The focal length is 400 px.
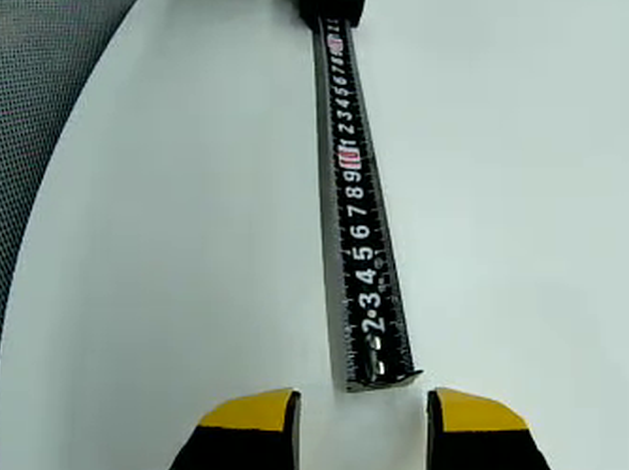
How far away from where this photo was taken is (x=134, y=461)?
0.131 m

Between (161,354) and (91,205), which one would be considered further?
(91,205)

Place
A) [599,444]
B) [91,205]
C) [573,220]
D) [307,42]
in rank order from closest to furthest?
[599,444] < [573,220] < [91,205] < [307,42]

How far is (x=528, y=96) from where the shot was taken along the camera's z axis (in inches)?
8.18

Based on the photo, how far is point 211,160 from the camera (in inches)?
7.74

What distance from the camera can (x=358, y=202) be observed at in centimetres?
17.0

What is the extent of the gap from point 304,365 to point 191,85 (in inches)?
6.98

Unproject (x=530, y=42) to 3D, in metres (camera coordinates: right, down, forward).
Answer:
(0.155, -0.140, 0.235)

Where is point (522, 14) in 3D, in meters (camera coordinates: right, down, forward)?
(0.166, -0.179, 0.255)

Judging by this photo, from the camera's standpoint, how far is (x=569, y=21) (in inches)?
9.92

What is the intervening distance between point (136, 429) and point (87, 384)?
3.1 centimetres

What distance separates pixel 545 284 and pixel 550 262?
0.012 meters

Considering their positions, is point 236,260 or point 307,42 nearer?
point 236,260

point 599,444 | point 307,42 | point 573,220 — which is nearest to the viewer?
point 599,444

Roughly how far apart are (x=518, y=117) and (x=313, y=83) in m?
0.122

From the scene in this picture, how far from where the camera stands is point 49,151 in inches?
9.56

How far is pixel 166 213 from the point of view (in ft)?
0.602

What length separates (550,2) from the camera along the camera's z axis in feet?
0.879

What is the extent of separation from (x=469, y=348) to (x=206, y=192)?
0.450 ft

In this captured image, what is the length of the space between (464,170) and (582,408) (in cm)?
12.7

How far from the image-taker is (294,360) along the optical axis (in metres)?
0.149

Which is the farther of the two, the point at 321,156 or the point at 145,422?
the point at 321,156

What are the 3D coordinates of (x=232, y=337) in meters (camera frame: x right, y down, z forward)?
(-0.033, 0.041, 0.154)
